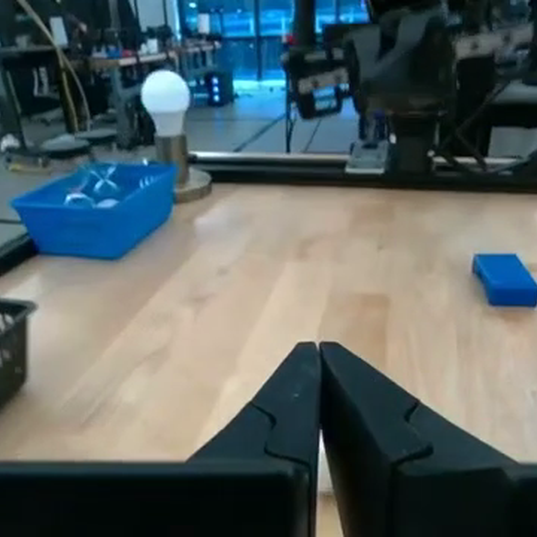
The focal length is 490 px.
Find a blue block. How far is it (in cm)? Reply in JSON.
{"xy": [512, 290], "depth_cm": 35.5}
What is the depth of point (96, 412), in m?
0.276
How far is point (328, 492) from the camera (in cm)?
22.2
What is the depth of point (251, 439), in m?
0.063
